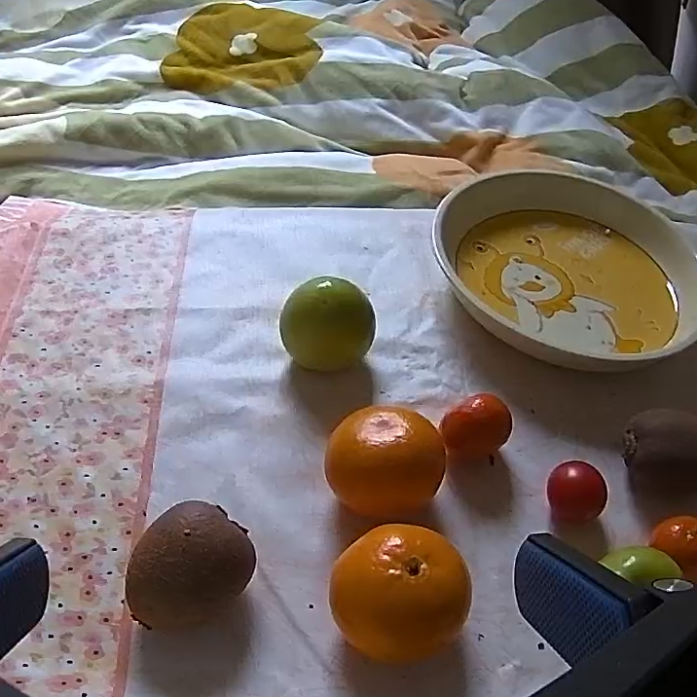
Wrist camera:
### If the box drawn around the orange at x=402, y=584 is expanded until it covers the kiwi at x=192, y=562 too, which vertical edge of the box stays where it was, the right or left one?
right

### After a horizontal flip of the picture, would the orange at x=402, y=584 sit further to the right or left than the kiwi?
left

